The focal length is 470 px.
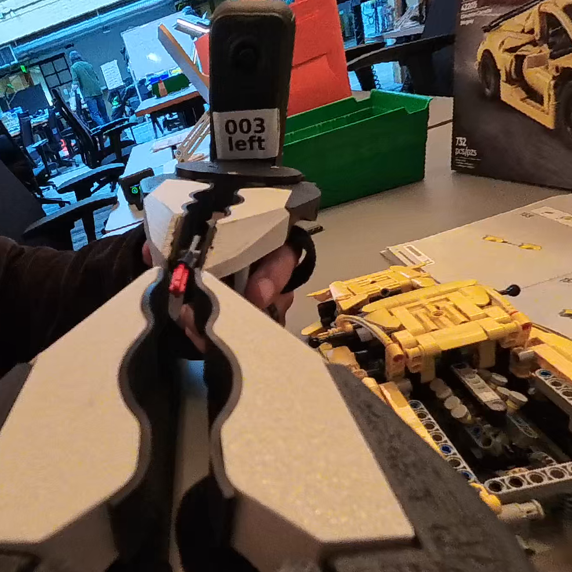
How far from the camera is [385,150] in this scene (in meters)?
0.666

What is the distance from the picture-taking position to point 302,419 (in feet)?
0.274

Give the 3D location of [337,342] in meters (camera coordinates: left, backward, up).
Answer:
(-0.031, -0.333, -0.040)

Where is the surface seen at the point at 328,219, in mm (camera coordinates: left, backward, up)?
(-46, -649, 83)

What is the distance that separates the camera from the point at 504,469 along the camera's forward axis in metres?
0.248

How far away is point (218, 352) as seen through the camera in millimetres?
99

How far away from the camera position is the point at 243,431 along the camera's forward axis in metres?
0.079

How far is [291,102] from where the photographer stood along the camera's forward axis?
46.08 inches

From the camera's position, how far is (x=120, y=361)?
9.0 centimetres

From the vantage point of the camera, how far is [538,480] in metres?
0.213

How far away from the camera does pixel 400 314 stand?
0.960ft
